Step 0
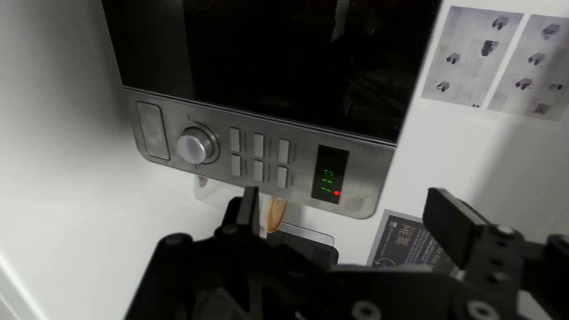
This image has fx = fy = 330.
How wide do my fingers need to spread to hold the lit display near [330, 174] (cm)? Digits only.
2.3

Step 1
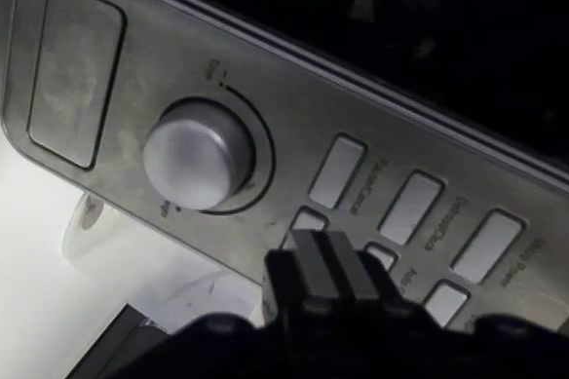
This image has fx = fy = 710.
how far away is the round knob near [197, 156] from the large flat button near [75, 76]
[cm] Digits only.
5.0

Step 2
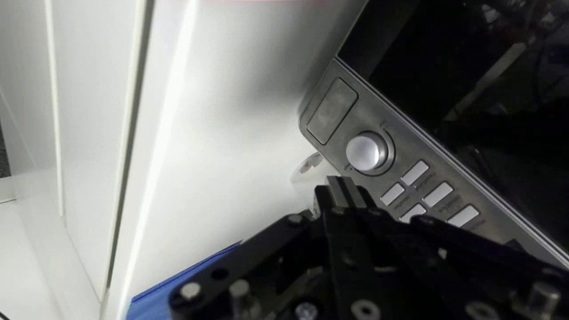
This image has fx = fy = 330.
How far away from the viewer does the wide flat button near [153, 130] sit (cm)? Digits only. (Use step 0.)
30.5

